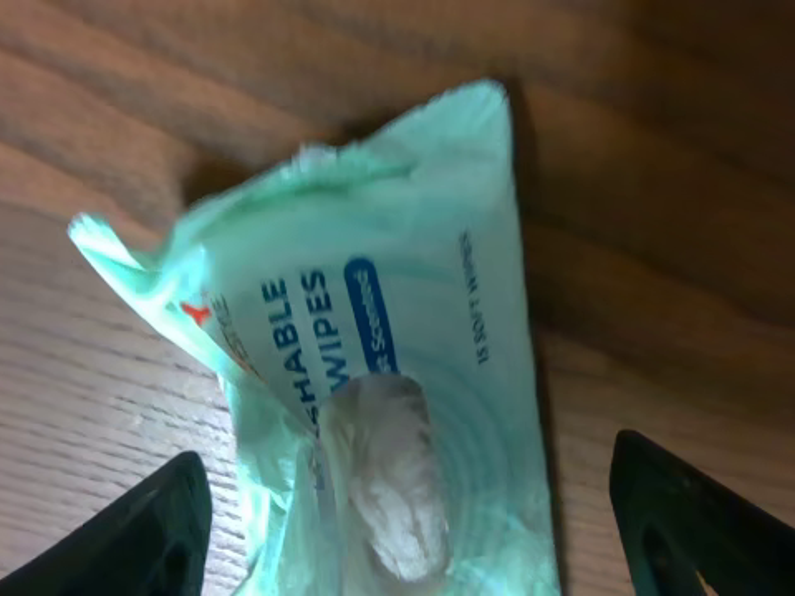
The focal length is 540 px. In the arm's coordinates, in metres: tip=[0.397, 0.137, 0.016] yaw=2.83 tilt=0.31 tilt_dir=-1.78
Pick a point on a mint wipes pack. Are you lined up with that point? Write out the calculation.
Mint wipes pack: pixel (328, 282)
Where the gripper would land: (394, 492)
Error right in the picture ≈ -0.012 m
Error up in the picture ≈ 0.037 m
Picture right, in the arm's axes = (cos(yaw), sin(yaw)) = (cos(2.83), sin(2.83)) = (-0.952, 0.307)
Picture up, in the arm's axes = (-sin(yaw), cos(yaw)) = (-0.307, -0.952)
Move = error right × picture right + error up × picture up = -0.012 × (-0.952, 0.307) + 0.037 × (-0.307, -0.952) = (0.000, -0.039) m
New position = tip + move = (0.397, 0.137) + (0.000, -0.039) = (0.397, 0.098) m
Length of the move = √(0.000² + (-0.039)²) = 0.039 m
Lined up (within 0.02 m)? 0.039 ≥ 0.02, so no
